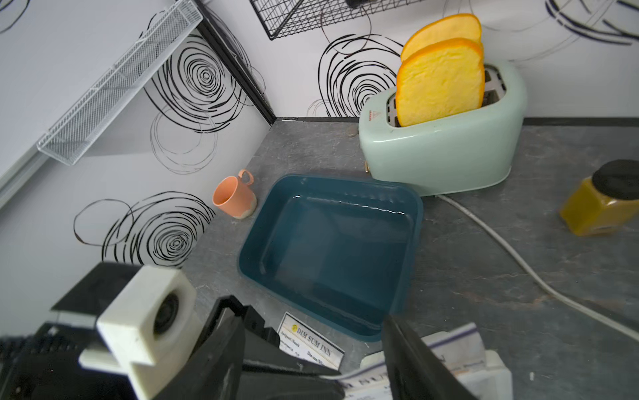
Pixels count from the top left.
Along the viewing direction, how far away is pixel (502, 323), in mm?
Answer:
306mm
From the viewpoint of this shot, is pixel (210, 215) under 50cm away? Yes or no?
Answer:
no
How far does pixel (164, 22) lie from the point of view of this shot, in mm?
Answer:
562mm
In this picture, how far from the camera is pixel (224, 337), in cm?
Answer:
8.0cm
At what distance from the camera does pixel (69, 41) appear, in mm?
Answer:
480mm
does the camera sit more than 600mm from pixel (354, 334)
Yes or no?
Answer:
no
